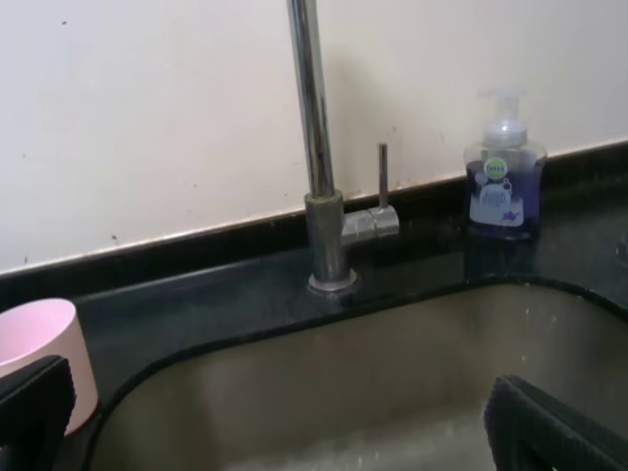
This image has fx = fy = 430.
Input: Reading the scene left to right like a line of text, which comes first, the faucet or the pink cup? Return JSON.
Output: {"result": "the pink cup"}
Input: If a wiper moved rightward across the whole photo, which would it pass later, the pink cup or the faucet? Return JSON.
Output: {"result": "the faucet"}
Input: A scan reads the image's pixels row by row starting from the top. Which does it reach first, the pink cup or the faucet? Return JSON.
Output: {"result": "the faucet"}
